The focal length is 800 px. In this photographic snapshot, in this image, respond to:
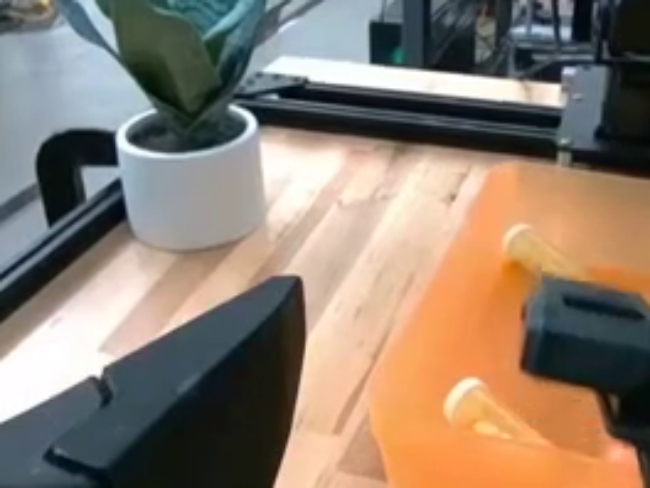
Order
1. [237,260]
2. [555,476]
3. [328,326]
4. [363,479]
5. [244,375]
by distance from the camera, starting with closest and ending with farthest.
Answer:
[244,375], [555,476], [363,479], [328,326], [237,260]

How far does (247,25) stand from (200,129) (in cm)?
9.0

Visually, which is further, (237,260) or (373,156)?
(373,156)

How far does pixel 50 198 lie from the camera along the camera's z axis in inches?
27.81

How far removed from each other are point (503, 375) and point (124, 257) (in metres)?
0.292

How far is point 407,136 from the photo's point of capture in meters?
0.755

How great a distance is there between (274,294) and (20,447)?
0.125ft

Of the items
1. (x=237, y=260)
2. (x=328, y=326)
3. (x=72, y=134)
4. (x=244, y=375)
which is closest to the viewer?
(x=244, y=375)

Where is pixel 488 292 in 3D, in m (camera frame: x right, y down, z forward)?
(0.111, 0.032, 0.533)

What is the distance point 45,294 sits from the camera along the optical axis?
57.4 cm

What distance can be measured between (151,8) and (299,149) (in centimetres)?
27.7

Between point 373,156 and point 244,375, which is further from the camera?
point 373,156

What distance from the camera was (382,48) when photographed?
7.693ft

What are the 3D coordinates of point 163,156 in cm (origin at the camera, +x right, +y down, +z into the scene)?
(-10.8, -6.2, 57.4)

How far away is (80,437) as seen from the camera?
0.068m

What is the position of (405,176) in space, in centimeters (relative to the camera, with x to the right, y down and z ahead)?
(7.1, -5.9, 69.2)

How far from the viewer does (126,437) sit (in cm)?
6.8

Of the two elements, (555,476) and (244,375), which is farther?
(555,476)

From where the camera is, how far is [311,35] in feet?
11.739

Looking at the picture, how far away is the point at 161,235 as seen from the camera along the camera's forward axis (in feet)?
1.992

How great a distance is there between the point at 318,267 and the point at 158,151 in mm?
149

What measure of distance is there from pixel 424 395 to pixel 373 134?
1.270 feet

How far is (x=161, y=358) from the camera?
83 mm
